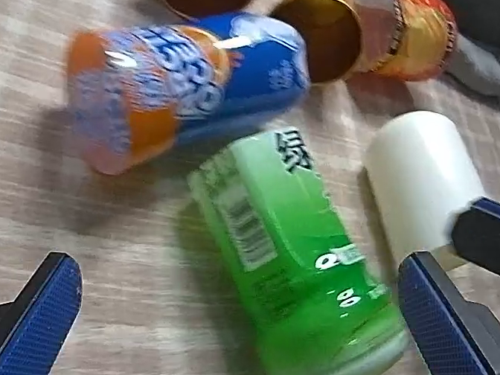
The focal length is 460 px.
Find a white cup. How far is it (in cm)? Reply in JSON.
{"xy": [425, 181], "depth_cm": 26.0}
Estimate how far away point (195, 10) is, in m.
0.310
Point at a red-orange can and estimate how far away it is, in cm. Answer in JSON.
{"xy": [420, 34], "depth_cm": 33.8}
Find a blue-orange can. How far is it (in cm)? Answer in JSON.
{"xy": [175, 92], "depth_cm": 19.1}
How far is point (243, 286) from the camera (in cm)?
19.2
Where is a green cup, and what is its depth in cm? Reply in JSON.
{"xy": [294, 264], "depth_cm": 18.0}
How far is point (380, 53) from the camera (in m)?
0.332
